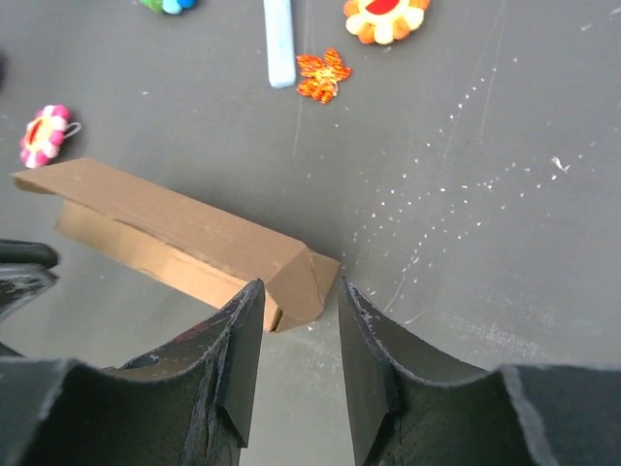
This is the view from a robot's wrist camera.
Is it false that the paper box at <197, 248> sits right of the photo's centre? yes
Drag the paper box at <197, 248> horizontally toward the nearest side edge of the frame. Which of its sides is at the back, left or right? right
